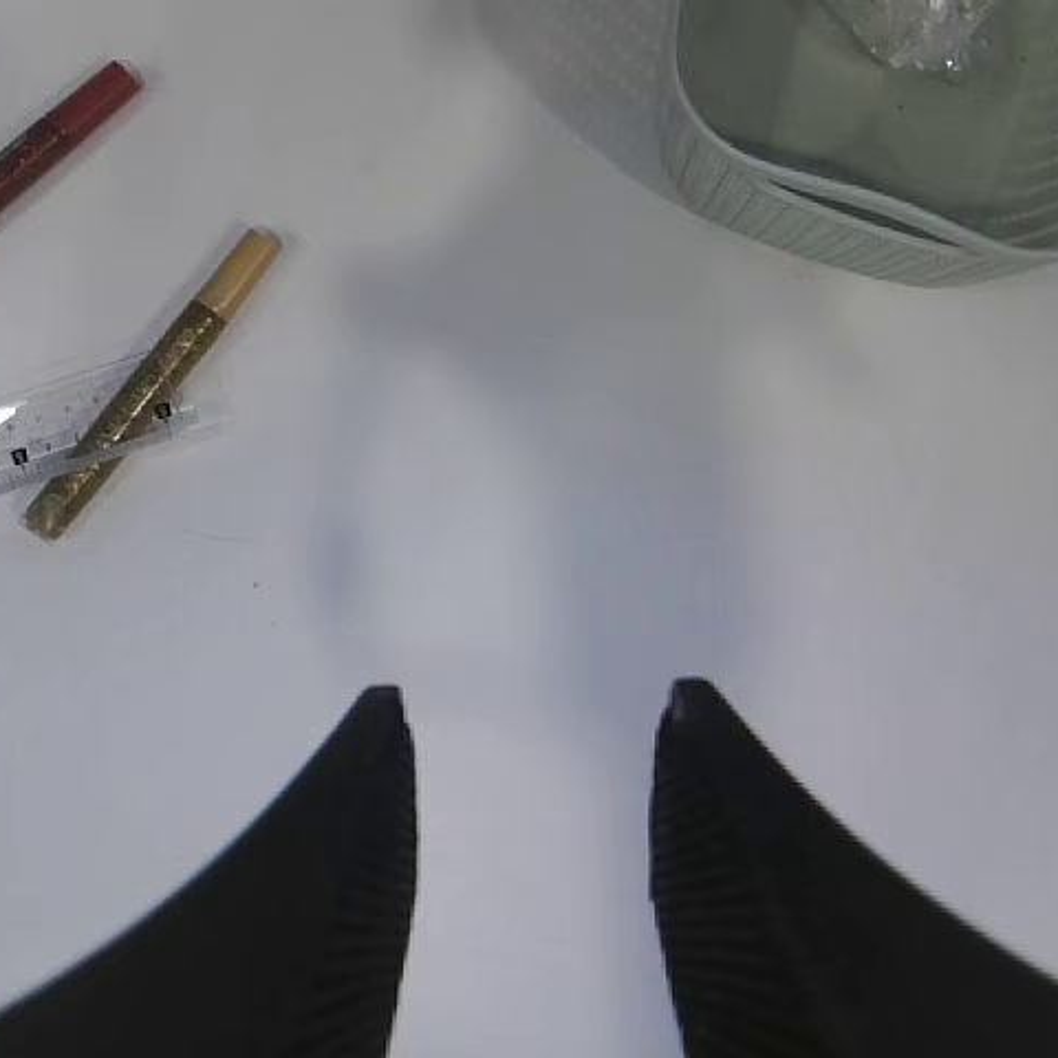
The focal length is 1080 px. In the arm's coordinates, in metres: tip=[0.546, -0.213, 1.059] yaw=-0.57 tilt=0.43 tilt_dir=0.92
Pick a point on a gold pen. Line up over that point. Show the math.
Gold pen: pixel (195, 331)
Going straight down, the gripper lands at: (487, 557)
Gap right in the picture: about -0.102 m
Gap up in the picture: about 0.081 m
Picture right, in the arm's axes = (cos(yaw), sin(yaw)) = (cos(-0.57), sin(-0.57)) = (0.842, -0.540)
Picture up, in the arm's axes = (-sin(yaw), cos(yaw)) = (0.540, 0.842)
Move = gap right * picture right + gap up * picture up = -0.102 * (0.842, -0.540) + 0.081 * (0.540, 0.842) = (-0.042, 0.123) m
New position = tip + move = (0.546, -0.213) + (-0.042, 0.123) = (0.504, -0.090) m
Distance to move = sqrt((-0.042)^2 + 0.123^2) = 0.130 m
Lined up before moving (within 0.02 m)? 0.130 >= 0.02, so no
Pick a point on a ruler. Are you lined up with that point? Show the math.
Ruler: pixel (14, 441)
Going straight down, the gripper lands at: (487, 557)
Gap right in the picture: about -0.165 m
Gap up in the picture: about 0.042 m
Picture right, in the arm's axes = (cos(yaw), sin(yaw)) = (cos(-0.57), sin(-0.57)) = (0.842, -0.540)
Picture up, in the arm's axes = (-sin(yaw), cos(yaw)) = (0.540, 0.842)
Move = gap right * picture right + gap up * picture up = -0.165 * (0.842, -0.540) + 0.042 * (0.540, 0.842) = (-0.116, 0.124) m
New position = tip + move = (0.546, -0.213) + (-0.116, 0.124) = (0.430, -0.089) m
Distance to move = sqrt((-0.116)^2 + 0.124^2) = 0.170 m
Lined up (within 0.02 m)? 0.170 >= 0.02, so no
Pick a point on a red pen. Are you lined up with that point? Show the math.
Red pen: pixel (91, 104)
Going straight down, the gripper lands at: (487, 557)
Gap right in the picture: about -0.138 m
Gap up in the picture: about 0.162 m
Picture right, in the arm's axes = (cos(yaw), sin(yaw)) = (cos(-0.57), sin(-0.57)) = (0.842, -0.540)
Picture up, in the arm's axes = (-sin(yaw), cos(yaw)) = (0.540, 0.842)
Move = gap right * picture right + gap up * picture up = -0.138 * (0.842, -0.540) + 0.162 * (0.540, 0.842) = (-0.029, 0.211) m
New position = tip + move = (0.546, -0.213) + (-0.029, 0.211) = (0.517, -0.002) m
Distance to move = sqrt((-0.029)^2 + 0.211^2) = 0.213 m
Lined up (within 0.02 m)? 0.213 >= 0.02, so no
